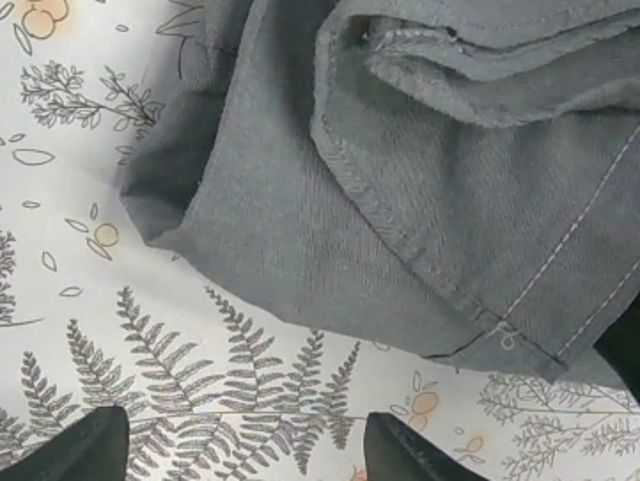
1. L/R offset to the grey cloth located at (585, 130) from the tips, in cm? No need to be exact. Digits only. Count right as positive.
9
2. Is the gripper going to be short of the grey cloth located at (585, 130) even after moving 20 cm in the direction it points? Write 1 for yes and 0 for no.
0
